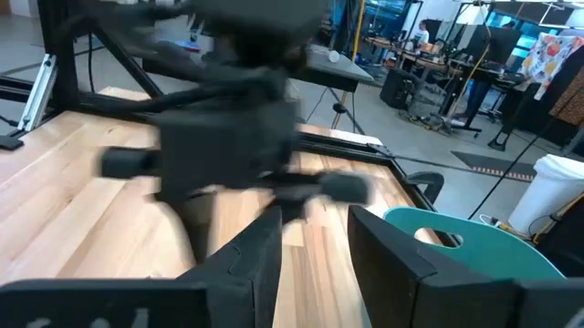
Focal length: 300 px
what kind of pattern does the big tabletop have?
it has a wood grain pattern made of light and darker strips side by side.
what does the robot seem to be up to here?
it seems to be moving its gripper around a workspace with nothing clearly held, but the exact task isn't clear.
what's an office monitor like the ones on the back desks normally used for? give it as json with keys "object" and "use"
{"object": "monitor", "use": "showing a computer's display"}
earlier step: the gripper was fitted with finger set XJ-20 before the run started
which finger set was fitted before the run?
finger set XJ-20 was fitted.
Q: distance between pixel (251, 40) and the wooden table near (64, 182)?
roughly 0.4 m
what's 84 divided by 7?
it's 12
